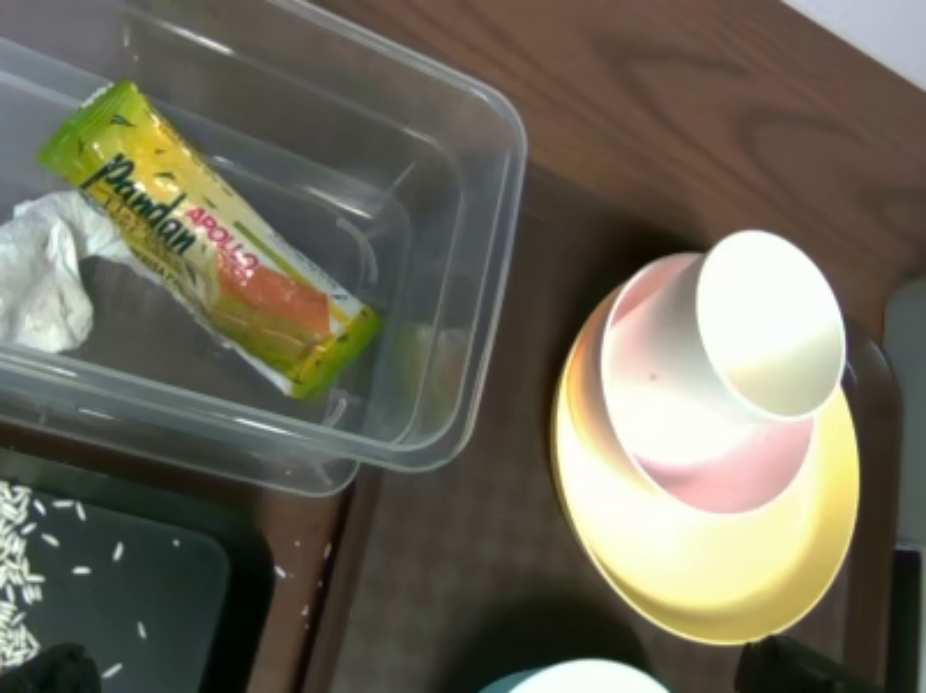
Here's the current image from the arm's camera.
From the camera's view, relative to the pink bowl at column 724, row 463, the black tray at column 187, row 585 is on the left.
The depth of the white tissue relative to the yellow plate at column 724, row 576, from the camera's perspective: closer.
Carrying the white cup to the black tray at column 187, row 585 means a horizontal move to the left in the frame.
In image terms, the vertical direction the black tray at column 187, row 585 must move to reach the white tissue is up.
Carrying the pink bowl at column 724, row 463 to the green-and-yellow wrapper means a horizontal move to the left in the frame.
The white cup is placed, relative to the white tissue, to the right in this shot.
